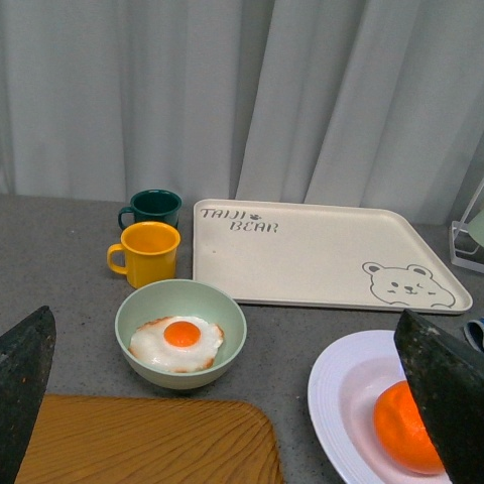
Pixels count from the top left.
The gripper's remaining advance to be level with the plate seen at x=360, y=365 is 22.4 centimetres.
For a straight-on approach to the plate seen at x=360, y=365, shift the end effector 17.4 centimetres right and 25.1 centimetres down.
